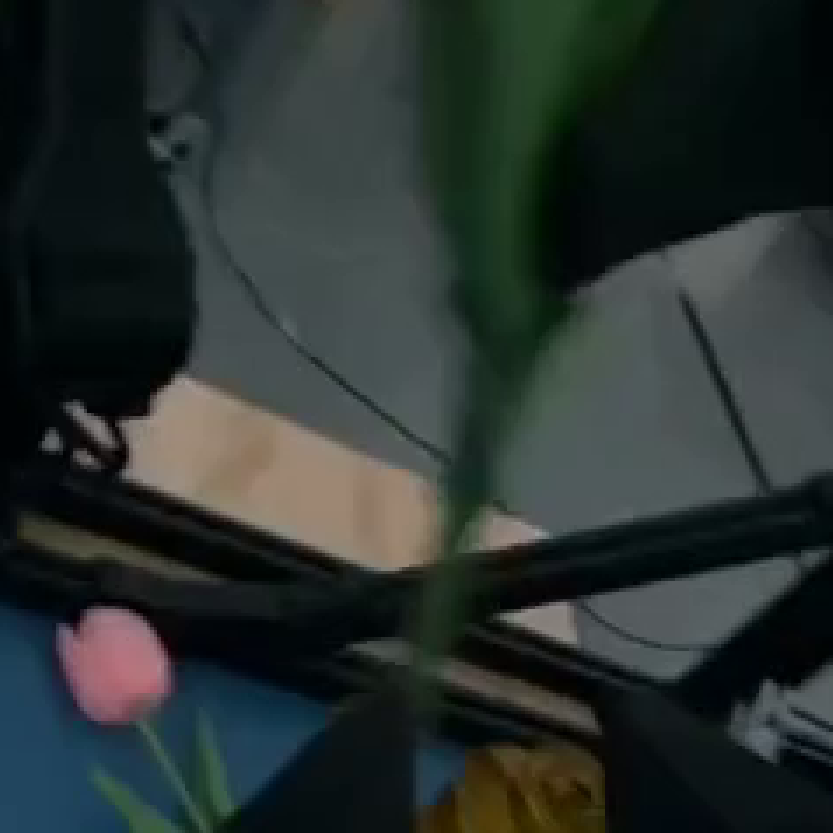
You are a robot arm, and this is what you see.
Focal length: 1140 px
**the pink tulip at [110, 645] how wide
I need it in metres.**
0.037 metres.

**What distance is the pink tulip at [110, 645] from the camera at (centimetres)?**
42.9 centimetres.

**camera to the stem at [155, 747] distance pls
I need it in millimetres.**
440 millimetres.

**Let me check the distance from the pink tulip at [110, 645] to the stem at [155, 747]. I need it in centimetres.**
4.4 centimetres.

